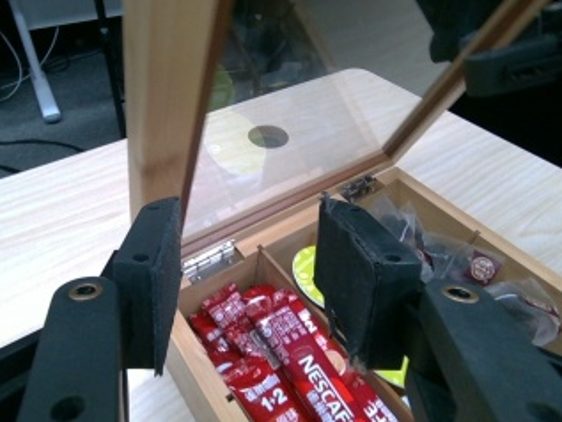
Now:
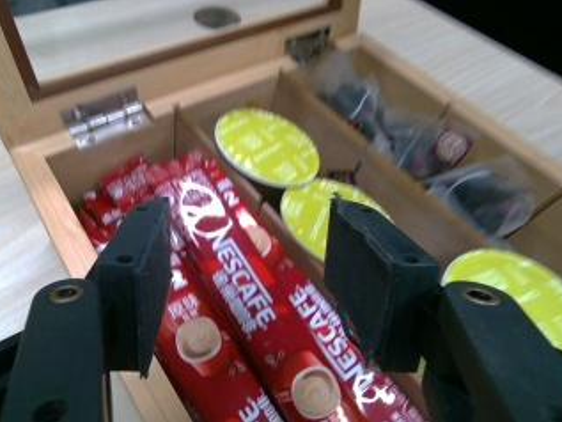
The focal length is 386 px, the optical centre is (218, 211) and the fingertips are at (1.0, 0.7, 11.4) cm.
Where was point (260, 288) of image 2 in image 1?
[343, 405]
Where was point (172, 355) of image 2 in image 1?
out of view
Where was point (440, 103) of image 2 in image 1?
[469, 231]
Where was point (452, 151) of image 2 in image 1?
[484, 272]
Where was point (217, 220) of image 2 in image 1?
[305, 348]
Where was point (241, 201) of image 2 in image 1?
[318, 328]
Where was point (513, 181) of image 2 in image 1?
[537, 303]
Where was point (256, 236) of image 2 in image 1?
[333, 358]
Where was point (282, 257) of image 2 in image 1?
[355, 377]
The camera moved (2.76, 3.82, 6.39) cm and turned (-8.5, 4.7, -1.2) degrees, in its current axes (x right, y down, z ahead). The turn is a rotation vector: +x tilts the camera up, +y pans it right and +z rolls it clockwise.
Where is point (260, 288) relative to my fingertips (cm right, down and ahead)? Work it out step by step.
Match in image 1: (343, 405)
Lens distortion: small
With the camera's turn undone = (343, 405) rotated by (8.5, -4.7, 1.2) degrees = (299, 337)
Shift in y = 337 - 288 = 49 px
Pixels from centre = 337 - 211 = 126 px
Depth = (focal length * move down - pixels from centre * move ahead) / shift = (386 * 3.82 - 126 * 6.39) / 49 = (1474.52 - 805.14) / 49 = 669.38 / 49 = 13.7 cm
Right of the camera = (x - centre x) * depth / focal length = (260 - 218) * 13.7 / 386 = 1.5 cm
Down from the camera = (y - centre y) * depth / focal length = (288 - 211) * 13.7 / 386 = 2.7 cm
From the fingertips = (right, down, depth) - fingertips = (1.5, 2.7, 13.7) - (1.0, 0.7, 11.4) = (0.5, 2.0, 2.3) cm
Is that point where the fingertips would close? no
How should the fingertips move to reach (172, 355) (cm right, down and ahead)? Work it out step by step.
Match in image 1: out of view, so can't triangulate
Depth: about 12.4 cm
Right of the camera = (x - centre x) * depth / focal length = (172 - 218) * 12.4 / 386 = -1.5 cm
Down from the camera = (y - centre y) * depth / focal length = (355 - 211) * 12.4 / 386 = 4.6 cm
From the fingertips = (right, down, depth) - fingertips = (-1.5, 4.6, 12.4) - (1.0, 0.7, 11.4) = (-2.5, 3.9, 1.0) cm
Is that point where the fingertips would close? no
